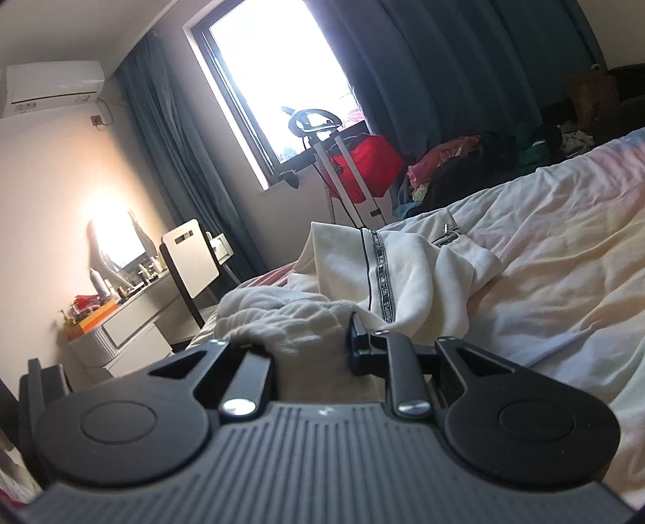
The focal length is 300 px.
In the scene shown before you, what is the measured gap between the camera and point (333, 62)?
1.584 metres

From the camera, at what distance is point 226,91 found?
183.4 cm

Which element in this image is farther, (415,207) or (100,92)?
(100,92)

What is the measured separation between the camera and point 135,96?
178.9 centimetres

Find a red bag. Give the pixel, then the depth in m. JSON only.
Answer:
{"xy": [371, 169], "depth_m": 1.319}

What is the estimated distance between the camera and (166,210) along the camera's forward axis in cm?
204.5

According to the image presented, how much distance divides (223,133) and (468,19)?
1713mm

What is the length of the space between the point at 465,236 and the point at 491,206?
0.128 meters

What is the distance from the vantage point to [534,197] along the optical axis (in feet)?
1.439

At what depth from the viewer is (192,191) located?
1943 mm

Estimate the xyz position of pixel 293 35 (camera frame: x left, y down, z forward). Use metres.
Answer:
(0.220, -1.414, 1.576)

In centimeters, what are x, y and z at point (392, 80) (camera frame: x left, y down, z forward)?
(-34.2, -90.2, 136.3)

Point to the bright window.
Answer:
[273, 73]

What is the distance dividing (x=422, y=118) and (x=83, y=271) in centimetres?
204.6

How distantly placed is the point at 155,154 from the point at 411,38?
191.2 centimetres

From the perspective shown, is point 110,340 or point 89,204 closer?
point 110,340

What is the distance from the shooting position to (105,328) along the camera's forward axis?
100.6 cm

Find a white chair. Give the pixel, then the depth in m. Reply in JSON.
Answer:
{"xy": [193, 258], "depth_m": 1.474}

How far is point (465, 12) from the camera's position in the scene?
1.088m

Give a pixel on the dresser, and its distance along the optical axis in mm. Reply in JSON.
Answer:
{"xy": [128, 335], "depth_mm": 1100}
